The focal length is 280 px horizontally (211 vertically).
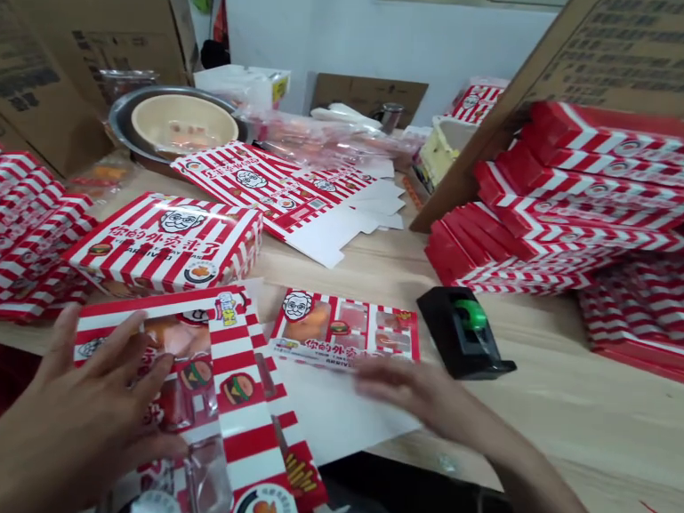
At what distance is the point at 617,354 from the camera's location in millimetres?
515

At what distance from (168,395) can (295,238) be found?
1.256 ft

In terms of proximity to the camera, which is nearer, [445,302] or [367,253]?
[445,302]

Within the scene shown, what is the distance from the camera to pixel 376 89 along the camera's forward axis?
1.636 meters

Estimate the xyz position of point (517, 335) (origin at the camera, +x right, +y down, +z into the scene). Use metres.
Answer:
(0.272, 0.162, 0.541)

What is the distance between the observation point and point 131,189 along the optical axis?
55.3 centimetres

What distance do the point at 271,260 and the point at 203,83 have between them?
77.4 cm

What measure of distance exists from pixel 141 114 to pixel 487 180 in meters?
0.855

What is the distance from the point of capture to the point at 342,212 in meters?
0.627

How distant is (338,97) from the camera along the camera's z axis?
1.730m

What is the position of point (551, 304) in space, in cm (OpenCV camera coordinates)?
(35.9, 10.6, 59.9)

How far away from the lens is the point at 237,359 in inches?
8.00

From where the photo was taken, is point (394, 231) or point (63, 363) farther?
point (394, 231)

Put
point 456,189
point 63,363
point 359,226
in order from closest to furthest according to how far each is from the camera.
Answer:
1. point 63,363
2. point 456,189
3. point 359,226

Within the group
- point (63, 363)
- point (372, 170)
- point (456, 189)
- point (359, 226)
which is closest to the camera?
point (63, 363)

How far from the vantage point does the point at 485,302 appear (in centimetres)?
57.7

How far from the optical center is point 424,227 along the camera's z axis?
639 millimetres

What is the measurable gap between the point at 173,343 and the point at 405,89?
6.781 ft

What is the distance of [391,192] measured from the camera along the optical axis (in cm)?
73.8

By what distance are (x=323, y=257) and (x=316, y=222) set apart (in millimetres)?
106

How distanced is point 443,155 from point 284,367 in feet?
1.853

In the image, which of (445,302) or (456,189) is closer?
(445,302)

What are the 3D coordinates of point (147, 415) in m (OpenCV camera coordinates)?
(-0.141, 0.152, 0.199)
